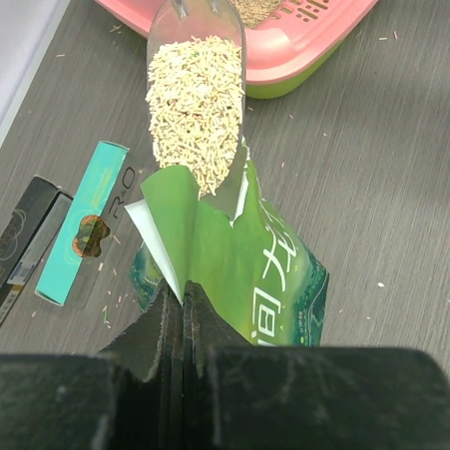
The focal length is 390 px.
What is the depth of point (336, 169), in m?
0.422
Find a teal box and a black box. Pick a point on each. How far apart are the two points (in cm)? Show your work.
Teal box: pixel (108, 182), depth ≈ 43.4 cm
Black box: pixel (6, 268), depth ≈ 44.3 cm
Offset across the image ≈ 15.3 cm
Depth offset = 44.3 − 43.4 = 0.9 cm
Total distance = √(offset across the image² + depth offset²) = √(15.3² + 0.9²) = 15.3 cm
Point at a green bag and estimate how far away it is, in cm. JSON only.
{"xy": [261, 278], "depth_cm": 21.8}
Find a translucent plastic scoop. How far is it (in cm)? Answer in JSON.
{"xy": [182, 20], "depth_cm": 22.7}
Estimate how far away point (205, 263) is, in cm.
16.5
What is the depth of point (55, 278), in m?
0.423
